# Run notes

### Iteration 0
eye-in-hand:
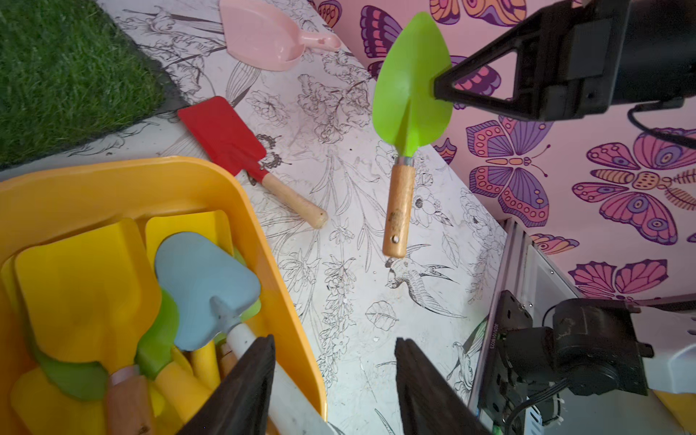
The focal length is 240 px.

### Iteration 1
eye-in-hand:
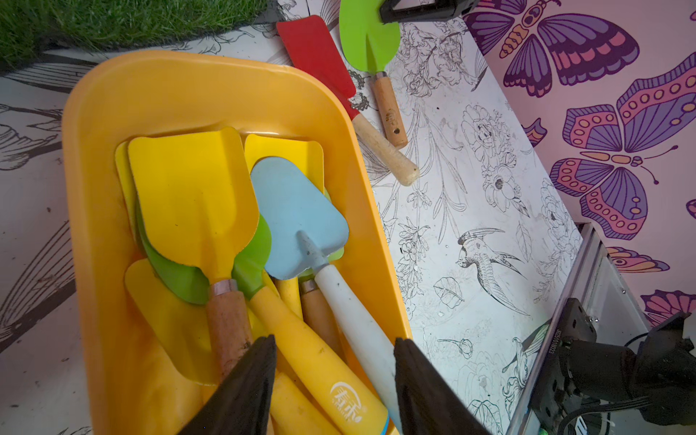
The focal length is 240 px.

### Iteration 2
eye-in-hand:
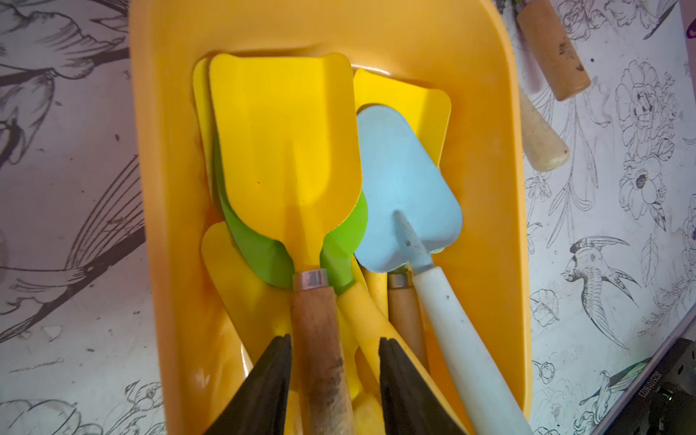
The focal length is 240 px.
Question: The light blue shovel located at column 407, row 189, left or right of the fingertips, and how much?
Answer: 42 millimetres to the right.

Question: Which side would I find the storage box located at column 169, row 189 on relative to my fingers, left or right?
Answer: Pretty sure it's left.

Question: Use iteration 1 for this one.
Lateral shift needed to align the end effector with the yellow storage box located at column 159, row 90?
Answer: 109 millimetres to the left, approximately.

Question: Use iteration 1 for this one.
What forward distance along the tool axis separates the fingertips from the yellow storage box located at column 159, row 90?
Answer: I'd say 103 millimetres.

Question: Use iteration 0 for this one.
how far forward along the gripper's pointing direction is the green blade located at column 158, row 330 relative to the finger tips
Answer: About 59 millimetres along the axis.

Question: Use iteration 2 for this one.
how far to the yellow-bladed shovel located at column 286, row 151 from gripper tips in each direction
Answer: 25 millimetres to the left, 58 millimetres up and 62 millimetres forward in the gripper frame.

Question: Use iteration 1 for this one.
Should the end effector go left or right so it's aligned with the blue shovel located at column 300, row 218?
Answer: Left, I think.

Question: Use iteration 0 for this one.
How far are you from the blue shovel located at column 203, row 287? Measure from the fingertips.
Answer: Looks like 155 millimetres.

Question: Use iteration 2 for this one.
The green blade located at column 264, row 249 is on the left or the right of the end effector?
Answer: Easy: left.

